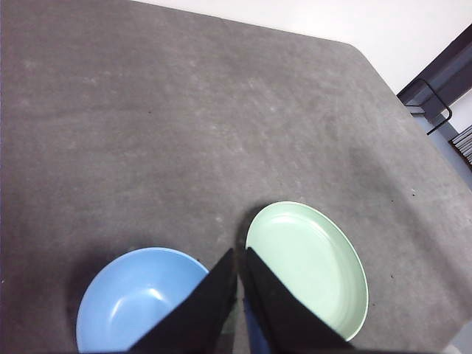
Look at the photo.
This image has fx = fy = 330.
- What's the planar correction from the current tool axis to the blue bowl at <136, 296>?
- Left by 4.3 inches, down by 6.5 inches
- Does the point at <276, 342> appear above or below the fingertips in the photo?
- Below
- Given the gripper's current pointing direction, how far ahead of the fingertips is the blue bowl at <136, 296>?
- Approx. 7.0 inches
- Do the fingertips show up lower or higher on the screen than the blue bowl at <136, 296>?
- Higher
